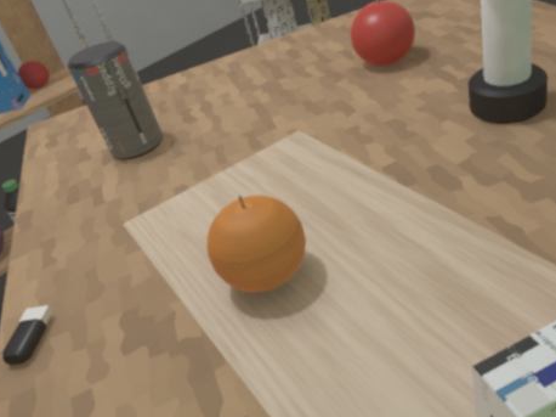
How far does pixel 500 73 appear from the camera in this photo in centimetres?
52.1

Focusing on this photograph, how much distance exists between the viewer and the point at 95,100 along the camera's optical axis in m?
0.63

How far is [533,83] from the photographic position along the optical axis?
0.52 metres

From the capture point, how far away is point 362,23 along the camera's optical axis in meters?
0.68

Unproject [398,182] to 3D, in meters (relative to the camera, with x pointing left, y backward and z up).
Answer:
(-0.109, -0.504, 0.023)

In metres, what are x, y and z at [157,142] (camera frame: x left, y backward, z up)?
(0.144, -0.683, 0.078)

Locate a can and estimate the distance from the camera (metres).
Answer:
(115, 100), 0.634 metres

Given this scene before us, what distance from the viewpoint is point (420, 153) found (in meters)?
0.53

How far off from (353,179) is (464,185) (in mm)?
101

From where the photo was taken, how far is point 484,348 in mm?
338

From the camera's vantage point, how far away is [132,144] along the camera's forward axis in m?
0.67

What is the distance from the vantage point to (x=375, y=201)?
0.49m

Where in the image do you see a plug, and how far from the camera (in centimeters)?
(27, 336), 44.3 centimeters
